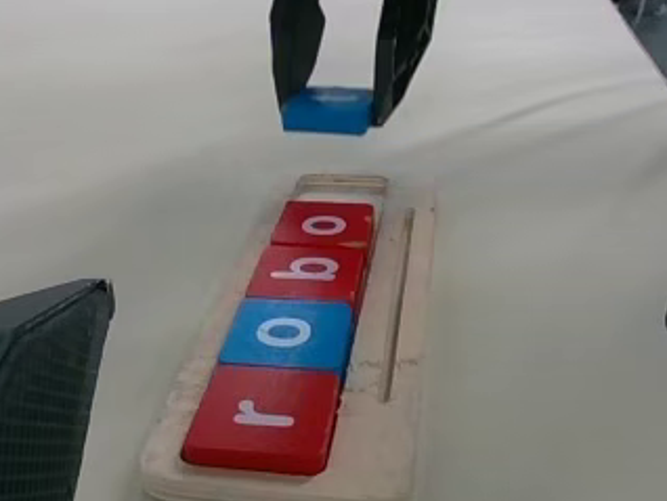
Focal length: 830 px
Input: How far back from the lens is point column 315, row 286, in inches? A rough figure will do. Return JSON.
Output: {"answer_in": 9}
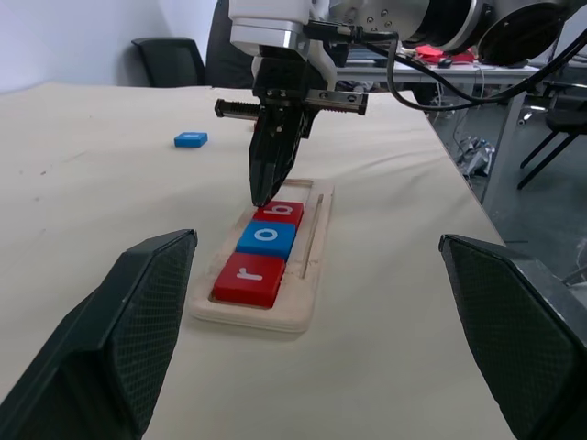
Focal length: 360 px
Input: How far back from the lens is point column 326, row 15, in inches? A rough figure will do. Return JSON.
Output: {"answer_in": 9}
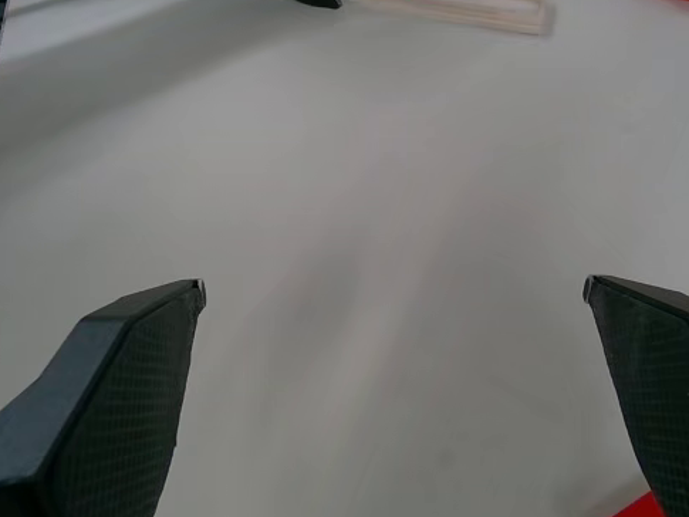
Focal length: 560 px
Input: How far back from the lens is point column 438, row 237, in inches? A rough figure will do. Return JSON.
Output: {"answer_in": 8}
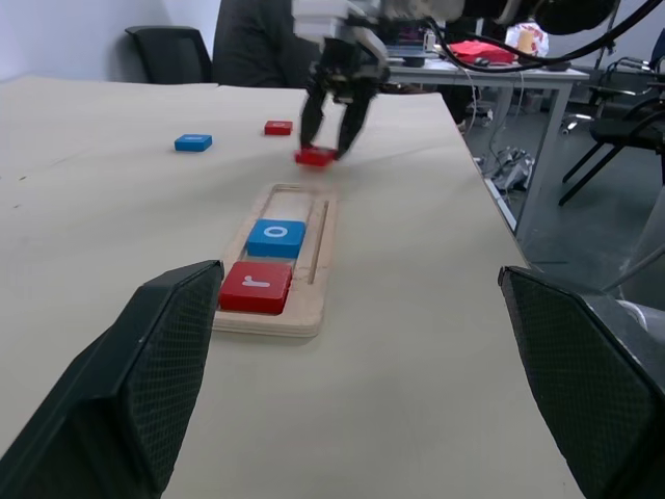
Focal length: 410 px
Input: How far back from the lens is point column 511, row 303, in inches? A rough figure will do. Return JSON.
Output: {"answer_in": 4}
